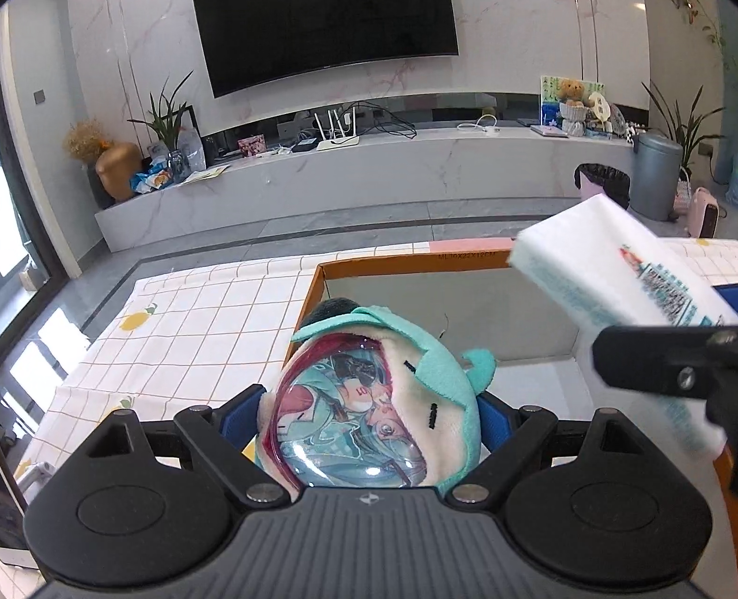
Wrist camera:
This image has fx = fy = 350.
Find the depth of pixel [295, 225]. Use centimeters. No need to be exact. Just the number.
157

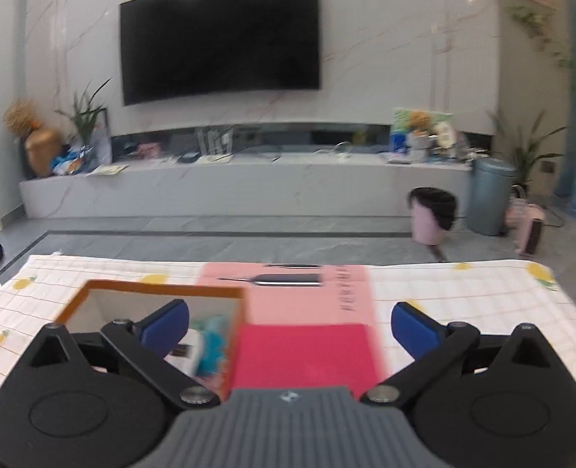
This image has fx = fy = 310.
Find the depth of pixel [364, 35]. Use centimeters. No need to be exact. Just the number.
149

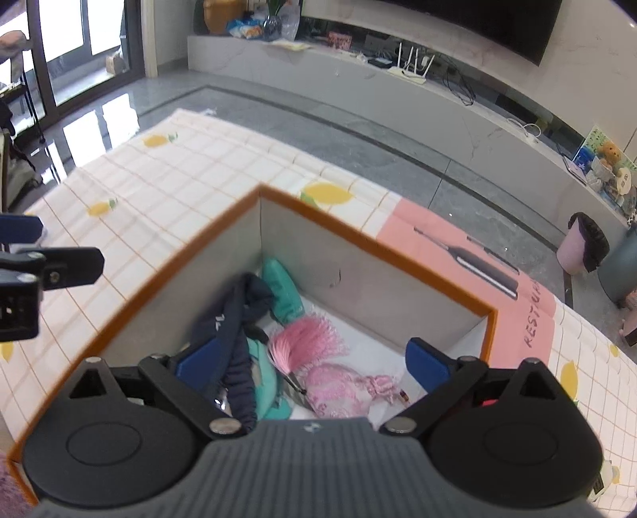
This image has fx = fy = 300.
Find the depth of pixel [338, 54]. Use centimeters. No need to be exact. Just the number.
134

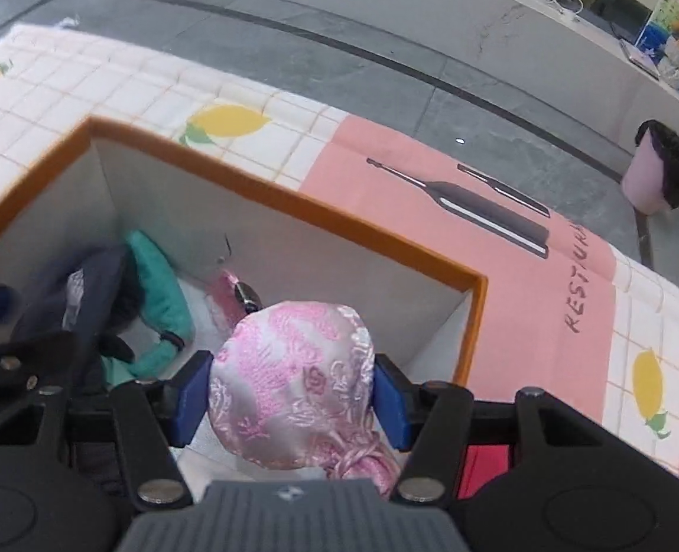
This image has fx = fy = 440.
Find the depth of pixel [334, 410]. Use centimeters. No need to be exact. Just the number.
12

